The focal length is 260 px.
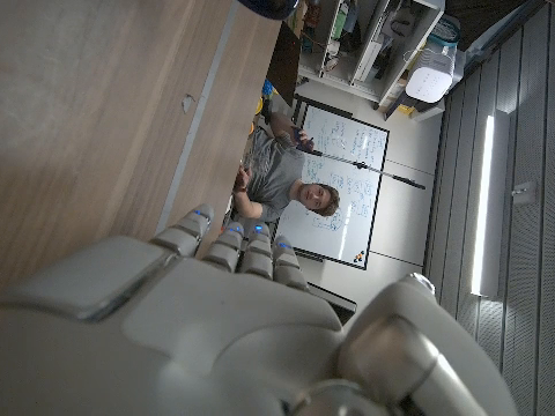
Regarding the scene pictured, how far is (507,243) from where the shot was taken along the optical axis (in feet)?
4.874

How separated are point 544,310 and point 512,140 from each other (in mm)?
1090

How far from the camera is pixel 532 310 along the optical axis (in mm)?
1234

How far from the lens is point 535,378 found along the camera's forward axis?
1.140 m

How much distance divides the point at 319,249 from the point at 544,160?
1.551 metres

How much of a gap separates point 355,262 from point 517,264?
1.048m

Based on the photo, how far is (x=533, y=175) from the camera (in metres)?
1.423

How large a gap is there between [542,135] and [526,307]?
98.9cm

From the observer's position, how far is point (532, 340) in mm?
1199

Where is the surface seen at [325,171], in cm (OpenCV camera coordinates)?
(42.0, -28.7, 216.3)

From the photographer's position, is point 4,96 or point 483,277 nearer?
point 4,96

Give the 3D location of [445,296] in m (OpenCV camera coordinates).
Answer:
(1.373, 0.667, 1.919)

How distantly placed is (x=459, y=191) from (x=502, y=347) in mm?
1183

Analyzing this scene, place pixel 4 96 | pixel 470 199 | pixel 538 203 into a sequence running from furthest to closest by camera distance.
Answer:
pixel 470 199 > pixel 538 203 > pixel 4 96

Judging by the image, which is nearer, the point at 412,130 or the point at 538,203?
the point at 538,203

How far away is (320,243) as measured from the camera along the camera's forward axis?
206.3cm

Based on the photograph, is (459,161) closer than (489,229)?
No

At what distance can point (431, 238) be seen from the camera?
2288 millimetres

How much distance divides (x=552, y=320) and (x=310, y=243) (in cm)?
147.8

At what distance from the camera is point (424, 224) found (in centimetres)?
240.7

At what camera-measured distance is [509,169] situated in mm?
1612

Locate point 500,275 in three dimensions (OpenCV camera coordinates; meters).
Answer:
(1.447, 0.406, 1.490)

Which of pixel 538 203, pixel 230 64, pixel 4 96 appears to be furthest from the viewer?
pixel 538 203
